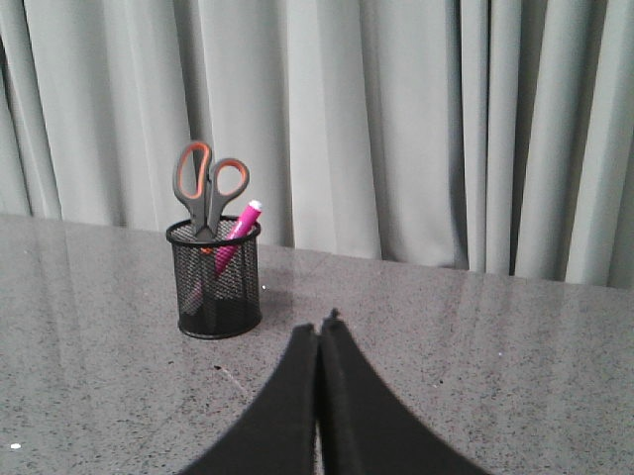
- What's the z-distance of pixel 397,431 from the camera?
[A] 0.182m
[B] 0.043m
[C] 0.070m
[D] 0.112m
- C
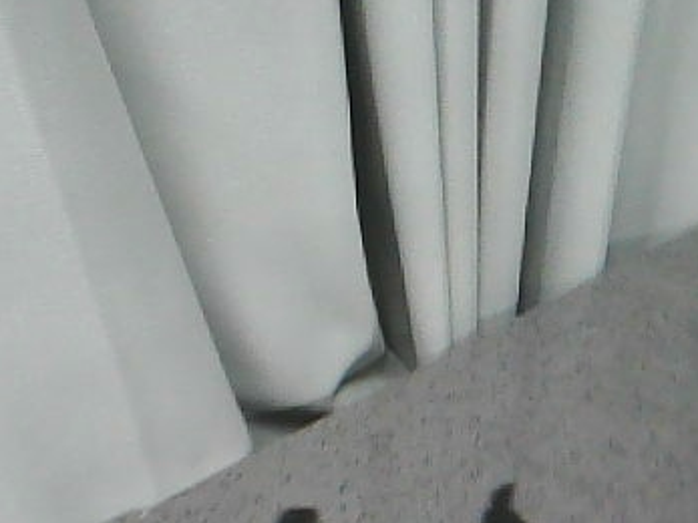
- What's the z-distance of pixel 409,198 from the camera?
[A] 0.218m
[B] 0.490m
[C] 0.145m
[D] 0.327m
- B
